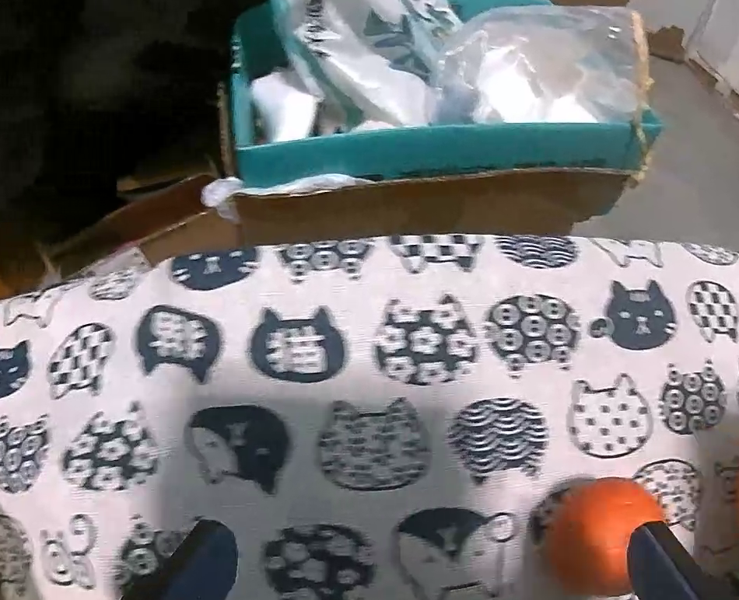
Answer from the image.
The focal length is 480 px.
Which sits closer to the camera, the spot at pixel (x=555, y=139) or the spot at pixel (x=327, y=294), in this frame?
spot at pixel (x=327, y=294)
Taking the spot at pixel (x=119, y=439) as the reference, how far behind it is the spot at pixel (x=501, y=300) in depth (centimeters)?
4.2
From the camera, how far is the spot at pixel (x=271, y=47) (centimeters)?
42.2
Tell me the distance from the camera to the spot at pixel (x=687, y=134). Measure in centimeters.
101.9
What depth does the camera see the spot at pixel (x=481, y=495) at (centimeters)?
16.3
